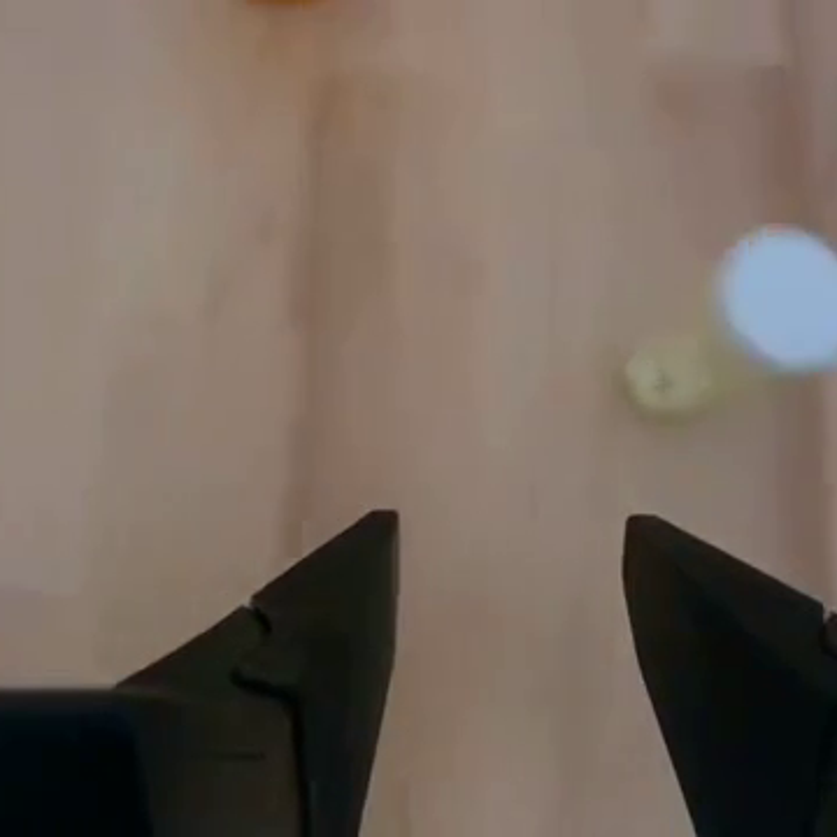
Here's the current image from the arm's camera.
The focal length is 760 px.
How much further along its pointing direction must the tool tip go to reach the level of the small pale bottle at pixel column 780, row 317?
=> 0.037 meters.
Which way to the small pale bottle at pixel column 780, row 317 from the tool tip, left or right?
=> Right.
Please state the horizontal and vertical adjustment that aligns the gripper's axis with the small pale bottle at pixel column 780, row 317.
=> Right by 0.048 meters and up by 0.028 meters.
